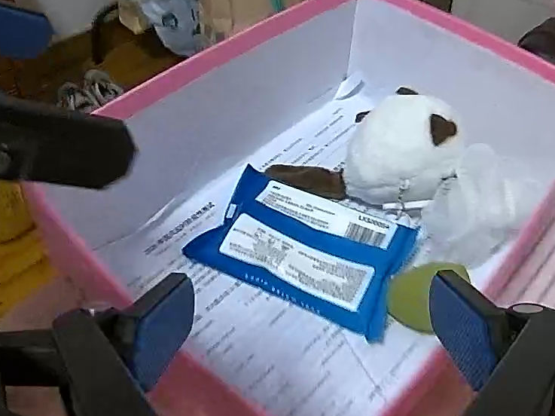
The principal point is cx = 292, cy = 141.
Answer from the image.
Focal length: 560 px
**Taking the camera as the origin, where is the blue packet? Express it as x, y, z in cm along x forward, y right, z down.**
[32.8, 0.9, 5.6]

